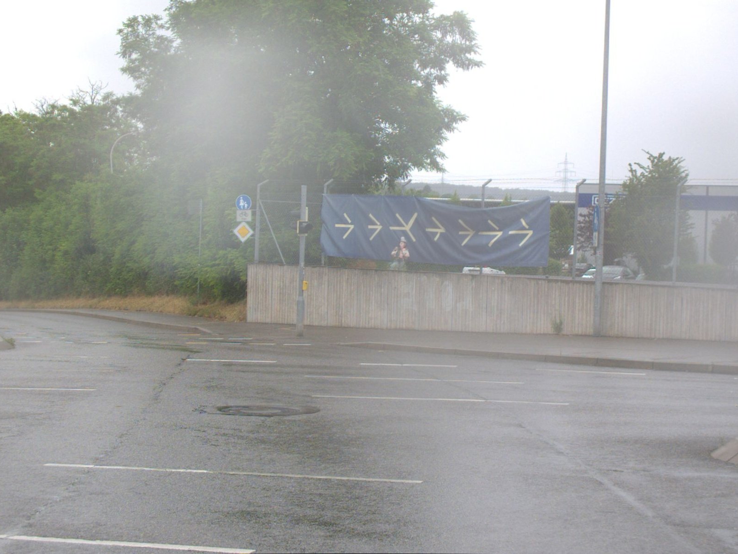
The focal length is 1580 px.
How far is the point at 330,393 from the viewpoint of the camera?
19.1m

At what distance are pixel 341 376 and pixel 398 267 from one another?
14.4 metres

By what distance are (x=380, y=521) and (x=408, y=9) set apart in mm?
33701

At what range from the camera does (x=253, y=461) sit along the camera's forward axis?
1253cm

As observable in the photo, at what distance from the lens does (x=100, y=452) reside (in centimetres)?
1300

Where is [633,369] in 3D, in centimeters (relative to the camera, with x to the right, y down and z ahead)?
(416, 145, 2494)

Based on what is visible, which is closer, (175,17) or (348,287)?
(348,287)

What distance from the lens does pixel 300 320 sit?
3917 centimetres

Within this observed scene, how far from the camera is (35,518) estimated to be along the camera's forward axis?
31.5 ft

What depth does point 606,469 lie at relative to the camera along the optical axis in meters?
12.5

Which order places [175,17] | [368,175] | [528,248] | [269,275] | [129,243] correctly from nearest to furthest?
[528,248]
[269,275]
[368,175]
[175,17]
[129,243]

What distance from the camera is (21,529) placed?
30.3 ft

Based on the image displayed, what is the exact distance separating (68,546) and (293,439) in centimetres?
579

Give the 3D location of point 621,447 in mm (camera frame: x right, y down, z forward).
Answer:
(2169, 1459, 13656)

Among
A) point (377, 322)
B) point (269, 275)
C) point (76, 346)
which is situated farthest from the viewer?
point (269, 275)

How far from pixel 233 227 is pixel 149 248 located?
18.1 meters

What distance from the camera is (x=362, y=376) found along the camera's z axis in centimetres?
2243

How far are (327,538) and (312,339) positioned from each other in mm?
23564

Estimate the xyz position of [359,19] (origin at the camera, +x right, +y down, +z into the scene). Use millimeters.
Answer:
(-244, -6633, 40942)

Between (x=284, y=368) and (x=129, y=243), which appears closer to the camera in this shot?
(x=284, y=368)

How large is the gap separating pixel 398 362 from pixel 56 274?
185 feet

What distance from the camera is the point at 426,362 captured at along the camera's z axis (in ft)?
83.1
